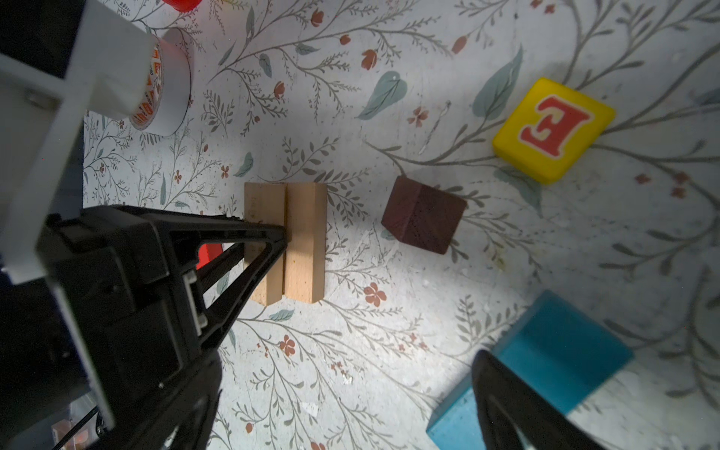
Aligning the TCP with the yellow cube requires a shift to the right.
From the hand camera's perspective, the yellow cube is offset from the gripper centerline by 75 mm up.
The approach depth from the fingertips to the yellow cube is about 40 mm.
